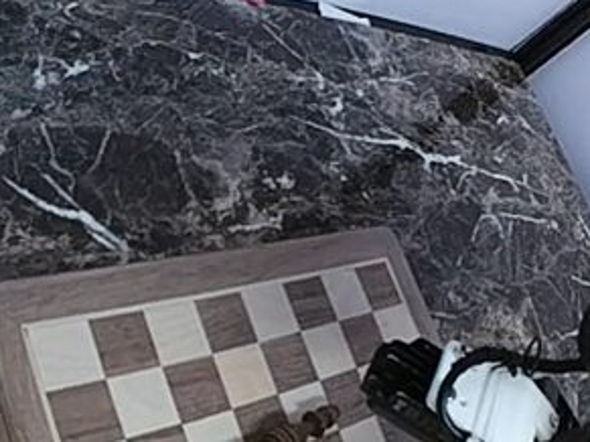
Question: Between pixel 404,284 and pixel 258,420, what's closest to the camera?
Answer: Pixel 258,420

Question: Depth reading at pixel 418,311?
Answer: About 46.0 cm

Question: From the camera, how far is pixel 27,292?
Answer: About 30.4 cm

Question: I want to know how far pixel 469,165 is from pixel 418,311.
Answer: About 22.0 cm

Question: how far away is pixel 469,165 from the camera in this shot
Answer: About 63.3 cm

